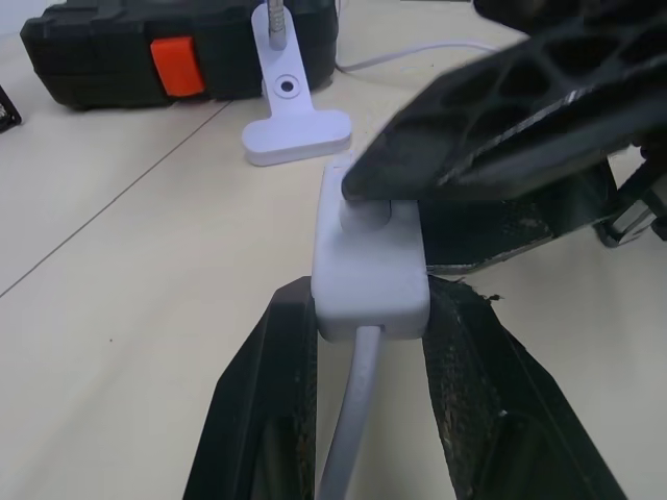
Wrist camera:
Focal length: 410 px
Query: For this image, determine the depth of pixel [165, 341].
Result: 17.6 centimeters
Query: Work out how far pixel [602, 182] is from the camera's viewpoint.
Result: 11.9 centimeters
Query: Tell me whether pixel [422, 325] is closer to the camera than pixel [331, 172].
Result: yes
Query: What's the distance from my viewpoint to pixel [79, 114]?
Result: 34.2 centimeters
Query: How far is pixel [331, 172] from pixel [422, 325]?
Result: 4.5 centimeters
